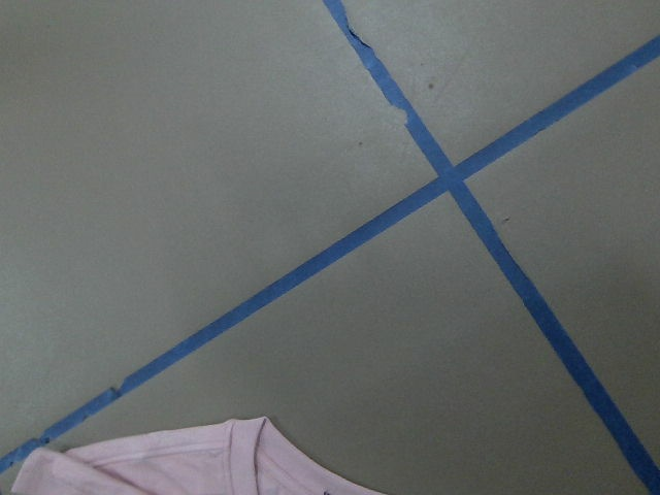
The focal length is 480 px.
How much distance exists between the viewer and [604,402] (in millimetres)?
234

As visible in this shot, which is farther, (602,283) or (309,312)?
(309,312)

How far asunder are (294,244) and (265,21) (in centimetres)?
16.9

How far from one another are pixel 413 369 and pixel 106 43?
35.5cm

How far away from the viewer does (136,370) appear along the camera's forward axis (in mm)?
326

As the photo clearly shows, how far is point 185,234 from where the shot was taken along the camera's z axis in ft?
1.094

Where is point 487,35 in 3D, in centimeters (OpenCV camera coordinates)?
(9.5, -12.8, 28.9)

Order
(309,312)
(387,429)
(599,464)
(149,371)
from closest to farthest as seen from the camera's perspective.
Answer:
1. (599,464)
2. (387,429)
3. (309,312)
4. (149,371)

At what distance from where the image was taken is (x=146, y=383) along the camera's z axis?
0.321 m

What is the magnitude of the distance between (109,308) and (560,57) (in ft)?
1.101

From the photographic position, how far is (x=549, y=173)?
0.263 metres

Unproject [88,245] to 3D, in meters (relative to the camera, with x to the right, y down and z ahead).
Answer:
(-0.184, 0.000, 0.360)

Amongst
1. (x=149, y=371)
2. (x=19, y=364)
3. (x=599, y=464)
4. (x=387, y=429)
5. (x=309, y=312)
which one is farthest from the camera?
(x=19, y=364)

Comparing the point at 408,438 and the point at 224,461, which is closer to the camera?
the point at 408,438

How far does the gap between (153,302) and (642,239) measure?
29.9cm

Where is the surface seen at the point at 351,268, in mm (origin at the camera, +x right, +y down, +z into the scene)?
(12, 14, 290)

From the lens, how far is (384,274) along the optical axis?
11.11 inches

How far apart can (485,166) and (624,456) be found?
163 mm

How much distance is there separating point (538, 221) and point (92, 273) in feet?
1.007

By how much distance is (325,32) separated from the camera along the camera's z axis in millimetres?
327

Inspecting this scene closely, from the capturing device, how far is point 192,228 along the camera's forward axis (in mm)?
332

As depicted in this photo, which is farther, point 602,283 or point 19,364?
point 19,364

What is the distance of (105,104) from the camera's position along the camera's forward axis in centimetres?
38.2
